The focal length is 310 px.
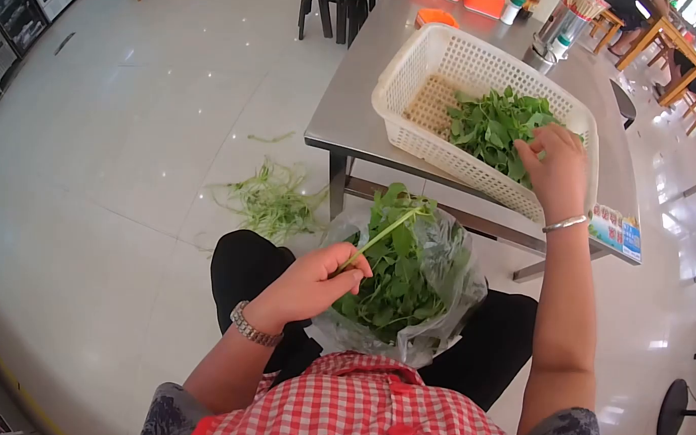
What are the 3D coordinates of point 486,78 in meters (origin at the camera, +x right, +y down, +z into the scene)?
(0.271, -0.287, 0.539)

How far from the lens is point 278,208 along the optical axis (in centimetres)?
104.0

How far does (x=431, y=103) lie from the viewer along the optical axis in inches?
21.96

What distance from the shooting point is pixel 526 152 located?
0.354m

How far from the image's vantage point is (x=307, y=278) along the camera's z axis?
32.8 centimetres

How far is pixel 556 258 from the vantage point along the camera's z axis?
0.306m

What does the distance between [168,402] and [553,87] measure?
2.505ft

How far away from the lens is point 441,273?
608 mm

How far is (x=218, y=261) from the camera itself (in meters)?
0.510

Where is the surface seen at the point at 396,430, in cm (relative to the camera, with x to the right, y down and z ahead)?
(3.9, 17.8, 21.5)

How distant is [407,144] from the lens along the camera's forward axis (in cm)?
48.4

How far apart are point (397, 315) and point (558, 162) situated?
1.393 ft

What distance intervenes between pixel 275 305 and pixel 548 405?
31.8 centimetres

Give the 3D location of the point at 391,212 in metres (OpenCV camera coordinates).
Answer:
(0.056, -0.007, 0.407)

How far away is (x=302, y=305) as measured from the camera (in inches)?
12.75
